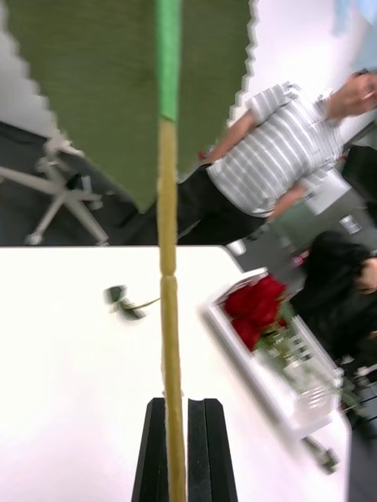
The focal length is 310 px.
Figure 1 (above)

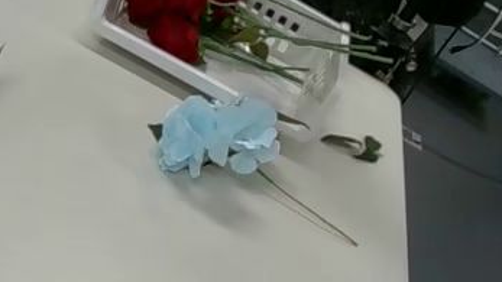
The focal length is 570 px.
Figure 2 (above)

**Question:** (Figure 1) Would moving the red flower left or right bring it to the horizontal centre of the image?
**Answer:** left

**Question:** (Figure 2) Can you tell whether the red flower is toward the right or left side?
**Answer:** left

